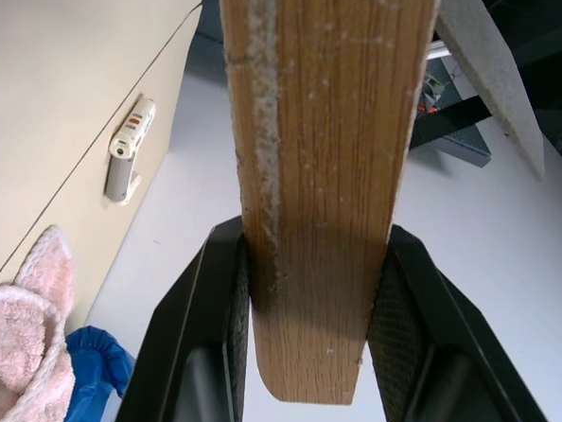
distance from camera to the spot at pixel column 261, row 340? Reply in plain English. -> The camera is separated from the spot at pixel column 261, row 340 by 98 millimeters.
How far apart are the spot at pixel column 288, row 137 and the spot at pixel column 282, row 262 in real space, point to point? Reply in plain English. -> The distance of the spot at pixel column 288, row 137 from the spot at pixel column 282, row 262 is about 27 millimeters.
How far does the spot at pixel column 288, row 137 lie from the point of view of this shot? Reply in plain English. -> The photo places the spot at pixel column 288, row 137 at a depth of 62 millimeters.
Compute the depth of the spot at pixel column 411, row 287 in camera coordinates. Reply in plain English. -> The spot at pixel column 411, row 287 appears at a camera distance of 66 millimeters.
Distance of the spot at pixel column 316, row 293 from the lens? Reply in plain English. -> The range from the camera to the spot at pixel column 316, row 293 is 82 millimeters.
